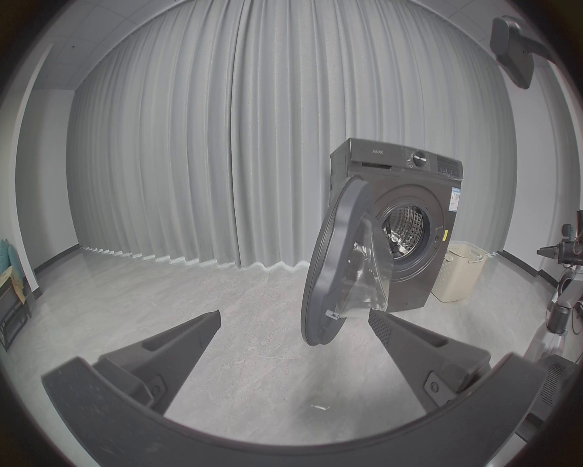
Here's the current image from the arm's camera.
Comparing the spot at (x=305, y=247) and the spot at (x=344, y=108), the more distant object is the spot at (x=305, y=247).
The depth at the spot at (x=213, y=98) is 82.6 cm.
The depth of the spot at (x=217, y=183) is 104.2 cm.
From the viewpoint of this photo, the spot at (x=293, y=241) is 117.2 cm away.
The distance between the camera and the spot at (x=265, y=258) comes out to 122.3 cm.
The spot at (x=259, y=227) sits 116.1 cm from the camera.
